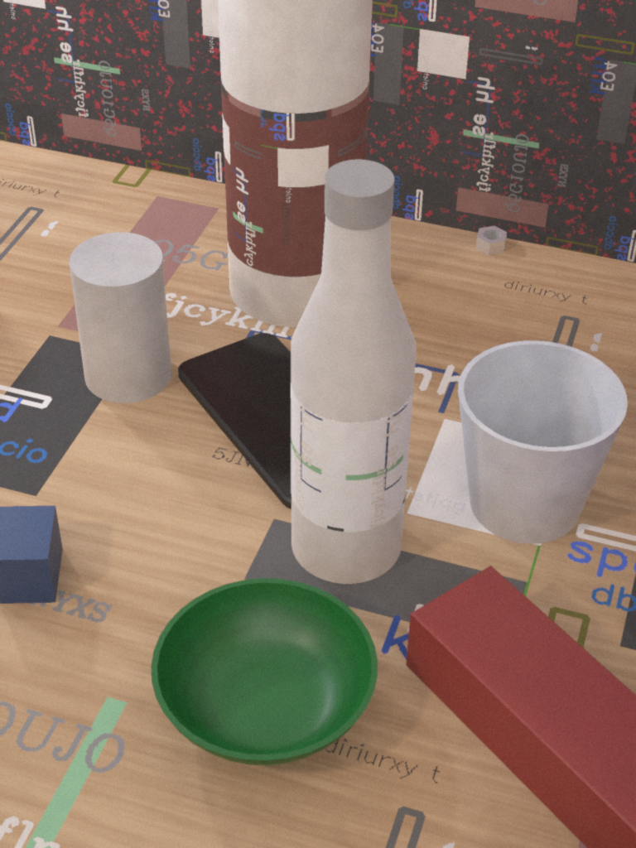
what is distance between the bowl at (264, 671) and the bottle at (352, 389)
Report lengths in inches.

Close to 5.9 inches.

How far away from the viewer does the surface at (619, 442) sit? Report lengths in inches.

The surface at (619, 442) sits about 32.1 inches away.

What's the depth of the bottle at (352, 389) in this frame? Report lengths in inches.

The camera is 25.2 inches from the bottle at (352, 389).

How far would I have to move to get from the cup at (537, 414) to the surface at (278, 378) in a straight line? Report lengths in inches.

Around 6.4 inches, point to point.

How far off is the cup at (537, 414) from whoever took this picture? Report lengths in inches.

Close to 30.5 inches.

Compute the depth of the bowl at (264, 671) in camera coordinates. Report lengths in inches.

About 26.9 inches from the camera.

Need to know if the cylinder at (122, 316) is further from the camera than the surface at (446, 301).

No.

